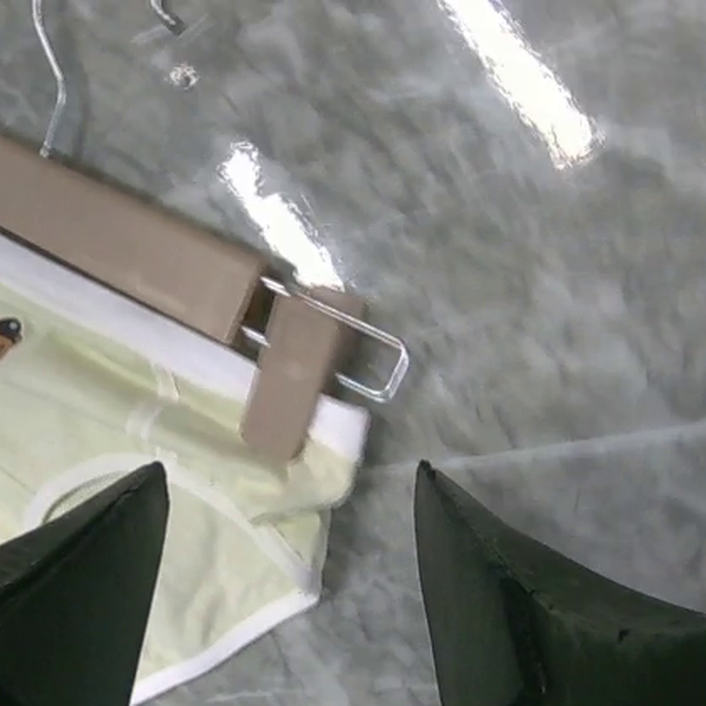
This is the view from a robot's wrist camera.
Looking at this photo directly, which side of the picture is the metal hook located at 46,42 on, right or left?
left
To centre the metal hook located at 46,42 in the shot, which way should the camera pan, right or left?
left
